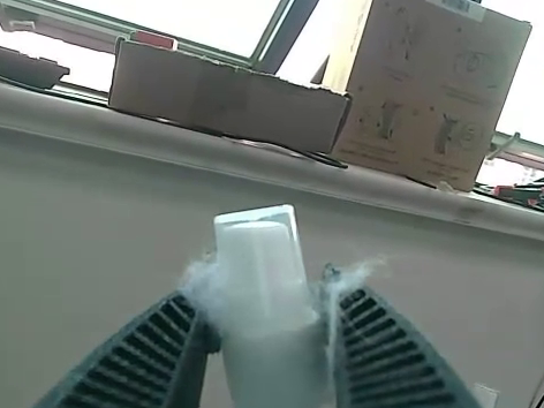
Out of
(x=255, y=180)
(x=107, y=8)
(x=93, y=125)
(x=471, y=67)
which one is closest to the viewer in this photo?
(x=93, y=125)

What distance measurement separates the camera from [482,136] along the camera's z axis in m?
0.605

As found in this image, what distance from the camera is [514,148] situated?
0.918m

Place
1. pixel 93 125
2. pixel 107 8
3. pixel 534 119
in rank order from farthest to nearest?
1. pixel 534 119
2. pixel 107 8
3. pixel 93 125

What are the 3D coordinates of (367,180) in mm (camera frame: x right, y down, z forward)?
(95, -24, 524)

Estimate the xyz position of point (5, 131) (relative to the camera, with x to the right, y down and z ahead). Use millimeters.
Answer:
(-211, -57, 403)

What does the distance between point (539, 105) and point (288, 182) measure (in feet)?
2.000

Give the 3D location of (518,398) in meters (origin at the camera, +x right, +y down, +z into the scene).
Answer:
(0.334, 0.264, 0.732)

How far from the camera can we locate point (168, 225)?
0.472 metres

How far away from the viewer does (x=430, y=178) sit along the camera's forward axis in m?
0.594

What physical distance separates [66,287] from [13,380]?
0.310ft

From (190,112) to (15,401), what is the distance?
11.70 inches

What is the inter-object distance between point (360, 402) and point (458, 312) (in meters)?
0.613

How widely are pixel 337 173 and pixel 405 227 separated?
0.446 ft

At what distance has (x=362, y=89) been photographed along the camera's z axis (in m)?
0.544

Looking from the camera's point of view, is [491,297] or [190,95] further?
[491,297]

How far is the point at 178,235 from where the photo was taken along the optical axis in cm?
47.7

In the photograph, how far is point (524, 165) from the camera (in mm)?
942

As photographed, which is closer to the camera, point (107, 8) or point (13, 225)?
point (13, 225)

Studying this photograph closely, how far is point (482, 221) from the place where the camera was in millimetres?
607

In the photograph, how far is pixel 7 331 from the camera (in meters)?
0.434

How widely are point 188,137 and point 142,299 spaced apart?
6.19 inches

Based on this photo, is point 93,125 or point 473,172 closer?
point 93,125
